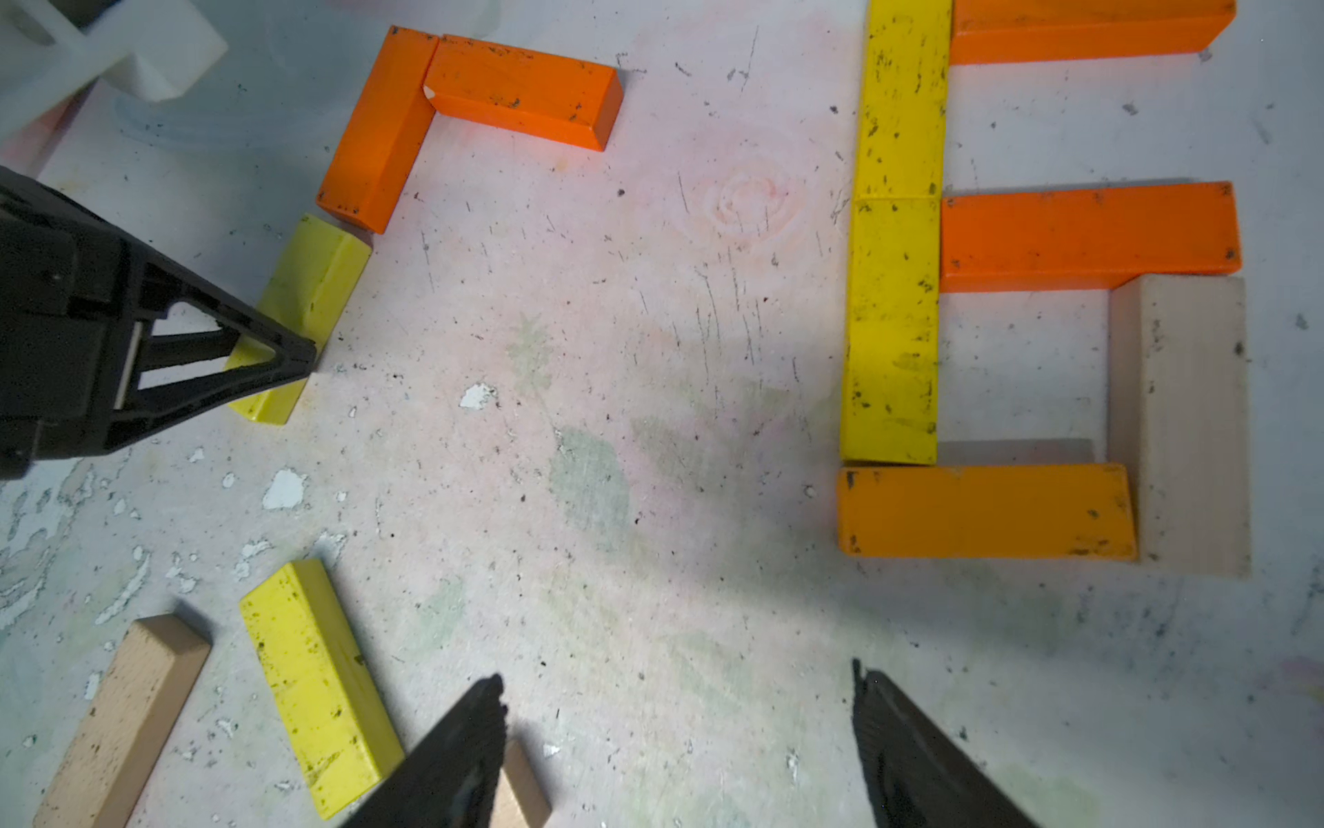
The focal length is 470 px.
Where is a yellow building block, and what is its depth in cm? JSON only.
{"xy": [889, 386], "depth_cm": 16.3}
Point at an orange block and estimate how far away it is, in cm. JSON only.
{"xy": [507, 87], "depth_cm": 20.8}
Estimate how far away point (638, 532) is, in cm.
18.4
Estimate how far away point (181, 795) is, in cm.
20.3
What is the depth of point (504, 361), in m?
0.205
